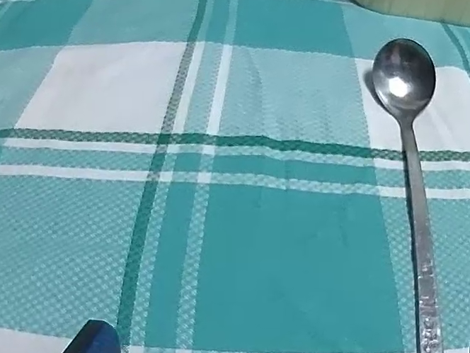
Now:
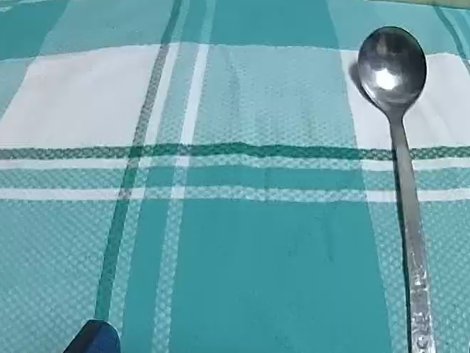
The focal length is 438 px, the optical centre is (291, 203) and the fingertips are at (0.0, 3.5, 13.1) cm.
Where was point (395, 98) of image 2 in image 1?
[406, 104]
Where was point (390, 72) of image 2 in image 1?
[402, 80]
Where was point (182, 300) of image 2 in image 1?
[208, 275]
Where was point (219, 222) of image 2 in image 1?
[243, 206]
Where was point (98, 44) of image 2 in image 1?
[124, 38]
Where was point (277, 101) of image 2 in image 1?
[297, 100]
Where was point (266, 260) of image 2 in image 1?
[286, 242]
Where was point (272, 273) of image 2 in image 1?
[292, 254]
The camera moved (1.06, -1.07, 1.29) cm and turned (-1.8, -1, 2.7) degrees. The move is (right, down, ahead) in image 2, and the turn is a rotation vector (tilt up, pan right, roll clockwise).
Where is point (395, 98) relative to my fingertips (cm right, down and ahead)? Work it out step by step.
In image 1: (406, 104)
Lens distortion: small
With the camera's turn undone = (406, 104) rotated by (1.8, 1, -2.7) degrees = (410, 83)
Disparity in x = 410 - 395 = 15 px
Pixels from centre = 410 - 291 = 119 px
Depth = (focal length * move right - pixels from centre * move ahead) / disparity = (438 * 1.06 - 119 * 1.29) / 15 = (464.28 - 153.51) / 15 = 310.77 / 15 = 20.7 cm
Right of the camera ≈ 5.1 cm
Down from the camera ≈ -5.2 cm
Offset = (right, down, depth) - fingertips = (5.1, -5.2, 20.7) - (0.0, 3.5, 13.1) = (5.1, -8.7, 7.6) cm
Between the fingers? no
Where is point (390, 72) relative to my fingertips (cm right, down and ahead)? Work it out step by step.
In image 1: (402, 80)
Lens distortion: small
With the camera's turn undone = (402, 80) rotated by (1.8, 1, -2.7) degrees = (405, 59)
Disparity in x = 405 - 390 = 15 px
Pixels from centre = 405 - 291 = 114 px
Depth = (focal length * move right - pixels from centre * move ahead) / disparity = (438 * 1.06 - 114 * 1.29) / 15 = (464.28 - 147.06) / 15 = 317.22 / 15 = 21.1 cm
Right of the camera ≈ 5.0 cm
Down from the camera ≈ -6.6 cm
Offset = (right, down, depth) - fingertips = (5.0, -6.6, 21.1) - (0.0, 3.5, 13.1) = (5.0, -10.1, 8.0) cm
Between the fingers? no
